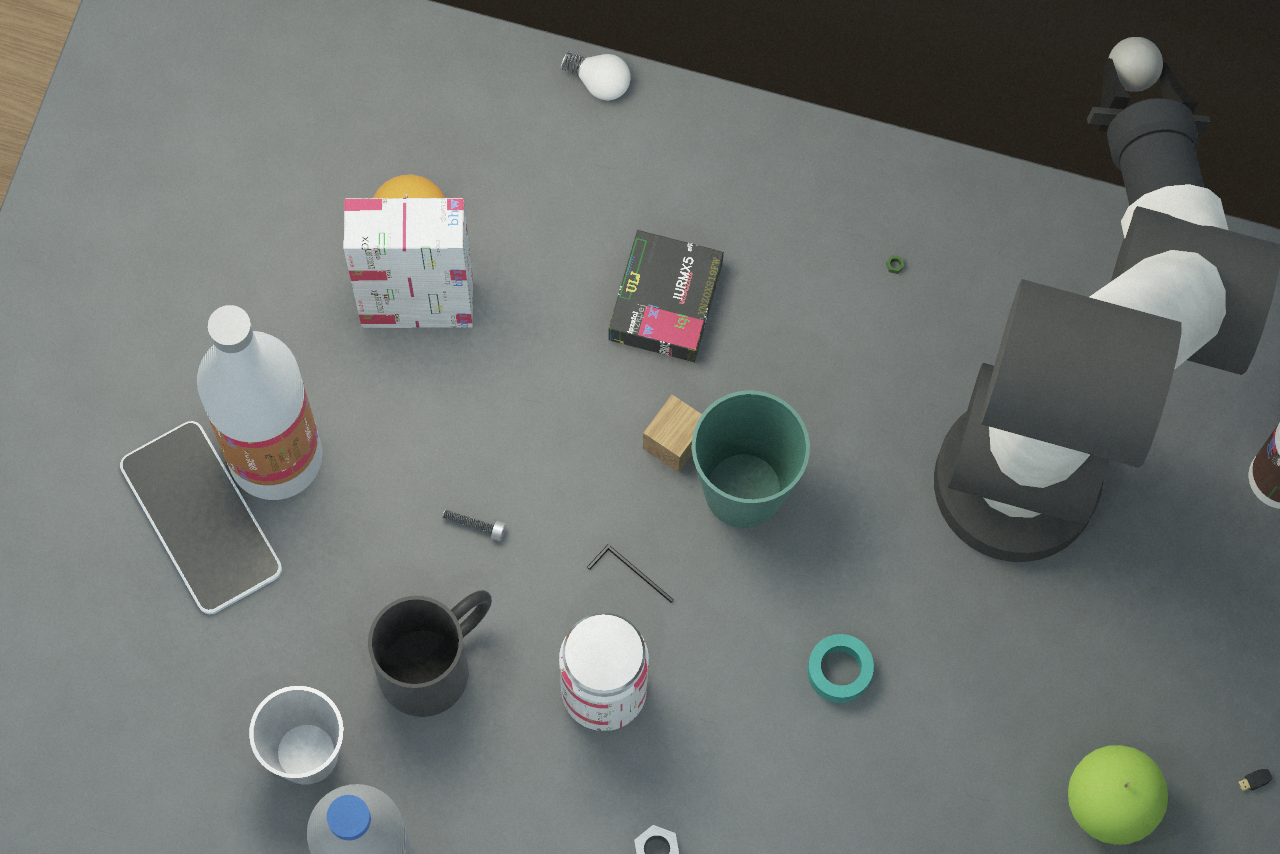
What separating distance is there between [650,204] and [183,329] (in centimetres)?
39.7

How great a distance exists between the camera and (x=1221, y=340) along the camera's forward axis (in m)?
2.101

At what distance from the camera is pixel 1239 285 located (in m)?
2.090

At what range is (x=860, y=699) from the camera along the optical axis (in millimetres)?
2260

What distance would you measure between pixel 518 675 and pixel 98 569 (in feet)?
1.131

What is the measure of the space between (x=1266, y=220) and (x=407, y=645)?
936 mm

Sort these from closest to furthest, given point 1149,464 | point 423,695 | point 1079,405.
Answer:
point 1079,405 < point 423,695 < point 1149,464

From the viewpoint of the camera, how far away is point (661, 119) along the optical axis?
241.3 cm

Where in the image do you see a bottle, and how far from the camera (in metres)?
(258,408), 2.115 metres

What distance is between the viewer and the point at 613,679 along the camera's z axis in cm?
213.4

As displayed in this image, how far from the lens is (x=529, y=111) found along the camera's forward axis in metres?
2.414

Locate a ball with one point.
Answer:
(1137, 63)

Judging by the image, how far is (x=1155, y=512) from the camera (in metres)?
2.311

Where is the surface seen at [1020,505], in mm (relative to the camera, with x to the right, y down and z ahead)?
(291, 60, 2203)

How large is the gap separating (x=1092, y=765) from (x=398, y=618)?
0.541 meters

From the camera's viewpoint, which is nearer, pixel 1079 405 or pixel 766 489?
pixel 1079 405

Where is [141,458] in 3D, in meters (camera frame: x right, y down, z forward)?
(-0.399, 0.025, 2.306)

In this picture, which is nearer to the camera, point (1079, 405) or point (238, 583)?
point (1079, 405)

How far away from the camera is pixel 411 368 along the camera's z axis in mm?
2341
